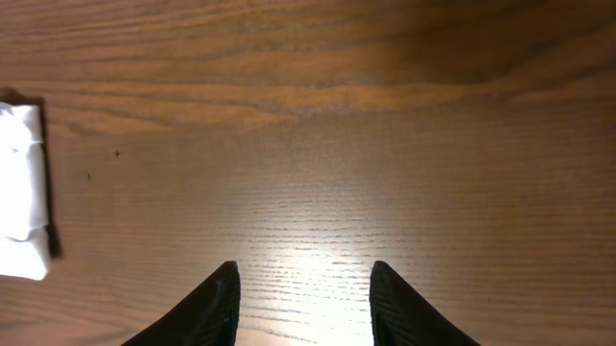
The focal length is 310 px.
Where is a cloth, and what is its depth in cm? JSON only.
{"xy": [24, 217], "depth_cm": 27.7}
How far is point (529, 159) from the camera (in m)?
0.196
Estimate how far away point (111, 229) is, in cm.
27.7
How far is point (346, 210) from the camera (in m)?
0.226
